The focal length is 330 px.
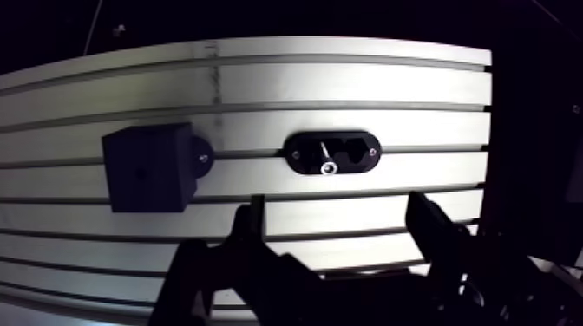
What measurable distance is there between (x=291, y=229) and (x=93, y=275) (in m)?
0.279

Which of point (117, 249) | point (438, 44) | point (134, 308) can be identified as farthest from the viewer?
point (134, 308)

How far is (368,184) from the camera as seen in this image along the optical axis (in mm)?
367

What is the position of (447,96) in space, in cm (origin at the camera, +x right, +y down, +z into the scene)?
(19.5, -8.1, 34.6)

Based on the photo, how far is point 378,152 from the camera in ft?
1.125

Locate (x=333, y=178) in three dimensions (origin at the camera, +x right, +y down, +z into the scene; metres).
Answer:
(0.060, 0.013, 0.365)

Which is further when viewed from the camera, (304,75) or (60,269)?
(60,269)

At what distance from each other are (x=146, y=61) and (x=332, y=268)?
323 millimetres

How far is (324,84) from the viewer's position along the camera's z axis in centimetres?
33.9

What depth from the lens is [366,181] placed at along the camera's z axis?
0.367 meters

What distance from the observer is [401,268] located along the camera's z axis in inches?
15.67

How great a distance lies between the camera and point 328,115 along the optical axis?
13.66 inches

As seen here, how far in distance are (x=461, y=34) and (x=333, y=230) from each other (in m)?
0.291

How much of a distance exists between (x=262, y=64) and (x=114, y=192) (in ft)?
0.639

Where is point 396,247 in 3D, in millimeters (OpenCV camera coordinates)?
(145, 101, 388)

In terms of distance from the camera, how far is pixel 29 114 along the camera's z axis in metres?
0.331

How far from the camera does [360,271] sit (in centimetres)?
39.5

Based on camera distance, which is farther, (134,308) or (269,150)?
(134,308)

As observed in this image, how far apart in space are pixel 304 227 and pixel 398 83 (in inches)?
7.61

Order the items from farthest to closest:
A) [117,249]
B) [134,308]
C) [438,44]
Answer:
[134,308] > [117,249] > [438,44]

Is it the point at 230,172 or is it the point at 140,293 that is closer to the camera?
the point at 230,172

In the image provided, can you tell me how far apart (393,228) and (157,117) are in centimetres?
30.4

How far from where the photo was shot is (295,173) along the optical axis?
36.1cm
